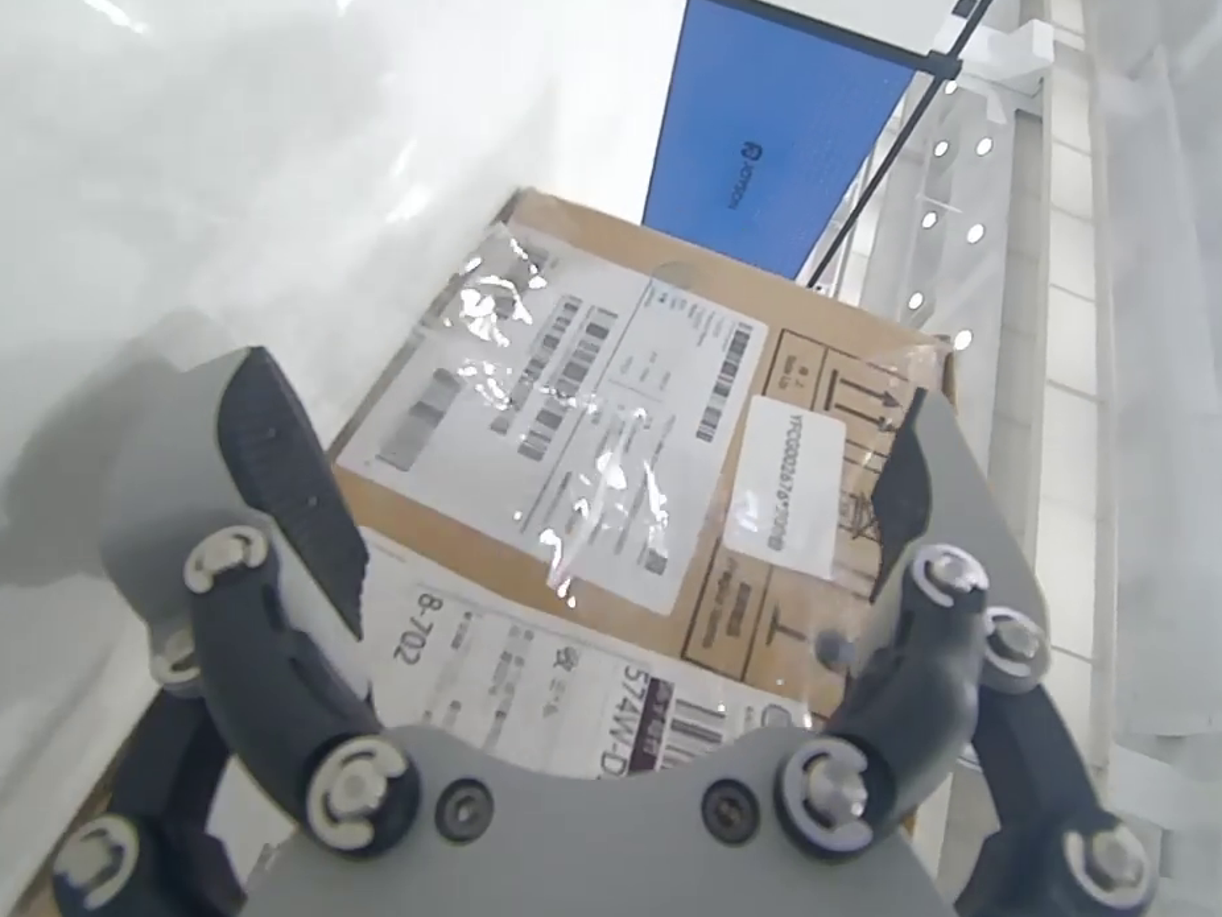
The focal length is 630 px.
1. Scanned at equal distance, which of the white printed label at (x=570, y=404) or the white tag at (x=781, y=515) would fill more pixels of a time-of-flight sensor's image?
The white printed label.
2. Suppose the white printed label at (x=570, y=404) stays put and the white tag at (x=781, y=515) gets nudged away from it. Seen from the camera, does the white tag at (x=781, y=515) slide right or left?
Right.
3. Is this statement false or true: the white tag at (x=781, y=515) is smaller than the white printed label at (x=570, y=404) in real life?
True.
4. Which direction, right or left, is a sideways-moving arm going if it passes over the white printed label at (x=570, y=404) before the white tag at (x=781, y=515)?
Right.
